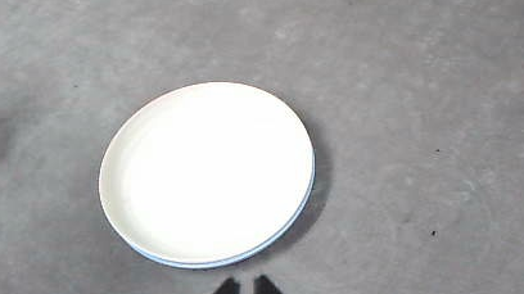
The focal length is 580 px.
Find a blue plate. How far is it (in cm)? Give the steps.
Location: (298, 203)
Edge pixels: (98, 176), (315, 176)
Size in pixels = 315 - 98 = 217 px
Actual size: about 20.9 cm
Depth = focal length * actual size / size in pixels = 580 * 20.9 / 217 = 55.9 cm
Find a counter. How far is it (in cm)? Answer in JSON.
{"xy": [464, 107], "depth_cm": 55.6}
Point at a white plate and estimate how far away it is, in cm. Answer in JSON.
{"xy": [206, 170], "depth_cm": 56.0}
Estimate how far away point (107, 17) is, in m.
0.74
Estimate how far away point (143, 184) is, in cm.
56.5
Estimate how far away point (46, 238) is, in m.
0.56
